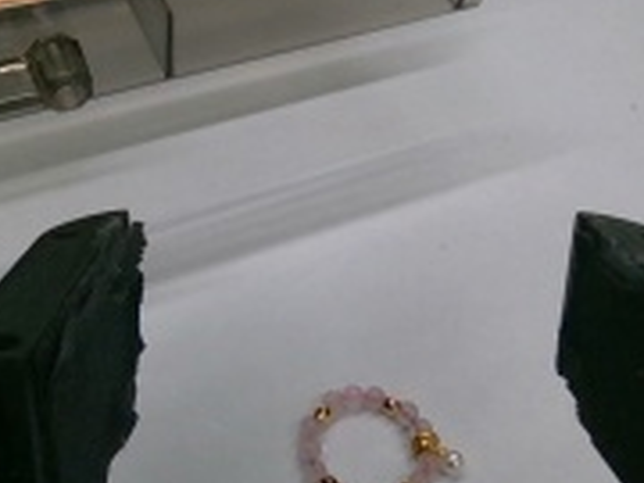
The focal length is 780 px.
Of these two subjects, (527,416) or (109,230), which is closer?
(109,230)

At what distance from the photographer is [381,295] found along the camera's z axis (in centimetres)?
17.7

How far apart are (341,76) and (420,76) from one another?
0.02 meters

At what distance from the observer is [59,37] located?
0.454 feet

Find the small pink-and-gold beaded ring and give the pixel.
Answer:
(370, 456)

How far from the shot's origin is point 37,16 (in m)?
0.13

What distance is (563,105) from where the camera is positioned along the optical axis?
21.9 cm

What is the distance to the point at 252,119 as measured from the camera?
20.3cm

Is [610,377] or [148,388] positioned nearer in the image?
[610,377]

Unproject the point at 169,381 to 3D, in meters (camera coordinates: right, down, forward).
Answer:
(-0.031, 0.029, 0.158)

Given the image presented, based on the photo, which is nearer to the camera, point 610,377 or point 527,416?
point 610,377

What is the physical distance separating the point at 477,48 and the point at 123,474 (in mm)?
154

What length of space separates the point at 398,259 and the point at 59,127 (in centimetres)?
9.0

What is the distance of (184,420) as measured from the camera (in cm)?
15.4

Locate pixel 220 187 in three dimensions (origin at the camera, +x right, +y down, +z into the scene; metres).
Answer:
(-0.025, -0.013, 0.189)

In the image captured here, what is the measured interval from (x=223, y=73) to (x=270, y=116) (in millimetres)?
19

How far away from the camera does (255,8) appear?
156mm

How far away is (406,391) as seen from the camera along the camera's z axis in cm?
16.4
